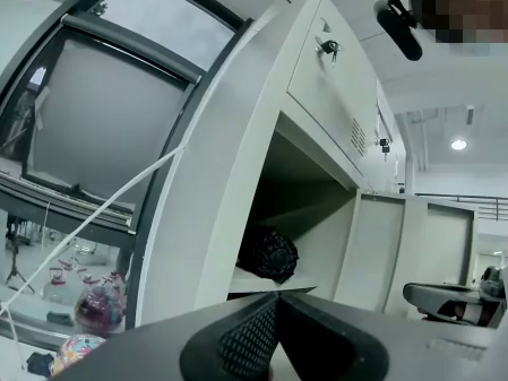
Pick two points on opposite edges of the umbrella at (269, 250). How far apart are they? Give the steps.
Actual size ≈ 7.4 cm
Edge pixels: (261, 277), (276, 230)
Size in the image = √((276 − 261)² + (277 − 230)²) = 49 px
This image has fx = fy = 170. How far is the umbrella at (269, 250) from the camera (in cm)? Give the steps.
Distance from the camera = focal length × actual size / size in the image = 170 × 7.4 / 49 = 25.7 cm
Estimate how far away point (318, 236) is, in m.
0.38
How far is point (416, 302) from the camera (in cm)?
14.8
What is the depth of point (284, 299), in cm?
9.6
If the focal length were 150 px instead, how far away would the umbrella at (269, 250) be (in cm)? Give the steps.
Distance from the camera = focal length × actual size / size in the image = 150 × 7.4 / 49 = 22.7 cm
